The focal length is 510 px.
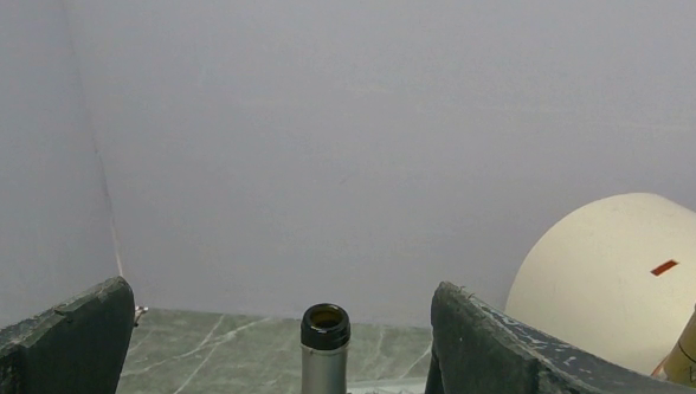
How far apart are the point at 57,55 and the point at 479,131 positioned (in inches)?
18.84

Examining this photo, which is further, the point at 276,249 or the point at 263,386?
the point at 276,249

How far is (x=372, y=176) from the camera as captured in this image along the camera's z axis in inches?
24.95

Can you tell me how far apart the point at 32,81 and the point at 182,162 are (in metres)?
0.193

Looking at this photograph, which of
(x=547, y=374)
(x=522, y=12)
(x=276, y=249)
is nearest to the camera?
(x=547, y=374)

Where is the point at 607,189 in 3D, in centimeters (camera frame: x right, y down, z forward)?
(30.3, -0.7, 63.0)

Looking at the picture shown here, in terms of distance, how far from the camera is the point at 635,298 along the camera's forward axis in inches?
17.24

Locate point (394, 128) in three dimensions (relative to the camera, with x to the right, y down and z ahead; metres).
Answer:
(0.052, -0.079, 0.607)

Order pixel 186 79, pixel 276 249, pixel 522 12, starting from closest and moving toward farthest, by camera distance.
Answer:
pixel 522 12, pixel 186 79, pixel 276 249

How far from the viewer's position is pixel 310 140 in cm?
61.7

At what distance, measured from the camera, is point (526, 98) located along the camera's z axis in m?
0.588

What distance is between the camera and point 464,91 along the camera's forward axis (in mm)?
587

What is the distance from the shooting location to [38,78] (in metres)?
0.504

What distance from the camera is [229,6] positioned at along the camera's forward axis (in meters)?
0.555

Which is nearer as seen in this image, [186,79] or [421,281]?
[186,79]

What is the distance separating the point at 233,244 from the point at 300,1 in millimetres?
318

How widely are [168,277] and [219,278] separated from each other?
7.6cm

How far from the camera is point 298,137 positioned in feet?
2.023

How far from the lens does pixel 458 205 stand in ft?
2.118

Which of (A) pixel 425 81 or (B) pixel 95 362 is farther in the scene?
(A) pixel 425 81

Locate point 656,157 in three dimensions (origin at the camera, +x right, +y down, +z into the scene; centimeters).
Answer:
(34.6, -4.3, 61.1)

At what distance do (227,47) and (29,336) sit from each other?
0.525 m

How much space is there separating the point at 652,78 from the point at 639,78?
13mm
